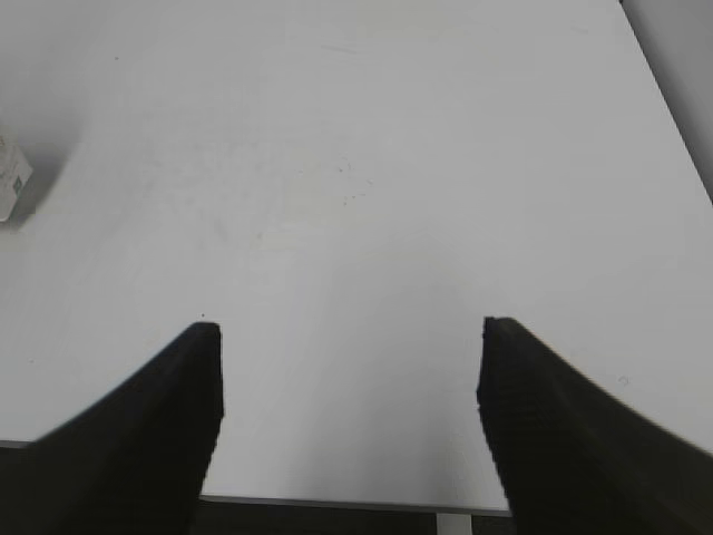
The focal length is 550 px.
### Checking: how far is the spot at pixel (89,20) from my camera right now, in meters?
0.579 m

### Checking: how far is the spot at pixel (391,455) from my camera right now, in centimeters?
33.6 cm

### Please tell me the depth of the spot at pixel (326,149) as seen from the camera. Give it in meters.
0.488 m

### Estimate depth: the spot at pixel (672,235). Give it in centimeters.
44.9 cm

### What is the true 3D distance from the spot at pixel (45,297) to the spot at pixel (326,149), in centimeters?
24.9 cm

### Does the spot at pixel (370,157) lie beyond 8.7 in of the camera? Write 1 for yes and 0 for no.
1

